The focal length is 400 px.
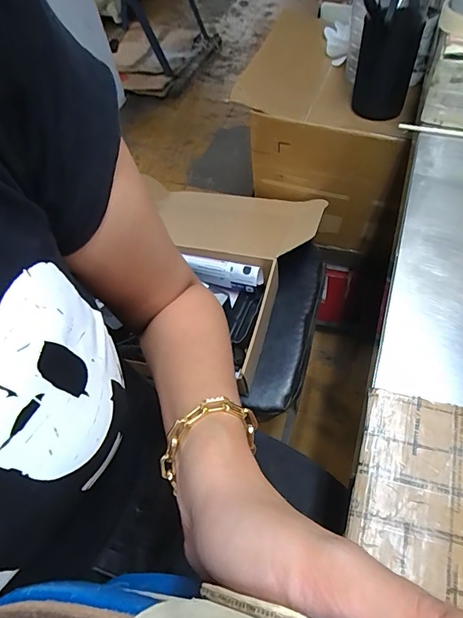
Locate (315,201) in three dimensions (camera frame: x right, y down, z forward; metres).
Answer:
(0.173, -0.210, 0.807)

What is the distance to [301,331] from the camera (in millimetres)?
627

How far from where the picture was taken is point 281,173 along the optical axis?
0.834 meters

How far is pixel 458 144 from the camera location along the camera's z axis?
544mm

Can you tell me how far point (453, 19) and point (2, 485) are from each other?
25.50 inches

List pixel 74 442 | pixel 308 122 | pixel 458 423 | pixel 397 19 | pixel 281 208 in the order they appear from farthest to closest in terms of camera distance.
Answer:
pixel 281 208
pixel 308 122
pixel 397 19
pixel 458 423
pixel 74 442

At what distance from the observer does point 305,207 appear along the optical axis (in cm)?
80.3

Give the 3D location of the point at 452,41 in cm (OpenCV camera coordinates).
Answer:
(27.9, -33.2, 50.5)

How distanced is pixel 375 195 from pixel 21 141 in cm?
73.3

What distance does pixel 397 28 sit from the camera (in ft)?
2.053

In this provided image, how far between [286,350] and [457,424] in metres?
0.320

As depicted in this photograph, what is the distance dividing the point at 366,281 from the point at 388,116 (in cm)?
40.8

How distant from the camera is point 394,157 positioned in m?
0.701

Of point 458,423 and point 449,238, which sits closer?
point 458,423

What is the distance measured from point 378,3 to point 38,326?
0.713 m

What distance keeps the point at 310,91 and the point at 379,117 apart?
138mm

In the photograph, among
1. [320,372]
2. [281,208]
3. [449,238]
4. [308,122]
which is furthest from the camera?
[320,372]

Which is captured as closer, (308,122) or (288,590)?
(288,590)

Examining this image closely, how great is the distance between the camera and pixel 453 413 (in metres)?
0.311

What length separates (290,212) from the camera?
80.5cm

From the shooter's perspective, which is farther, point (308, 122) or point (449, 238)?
point (308, 122)

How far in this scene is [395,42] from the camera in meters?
0.641

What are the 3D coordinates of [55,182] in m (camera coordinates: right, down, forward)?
(-0.075, -0.054, 0.188)
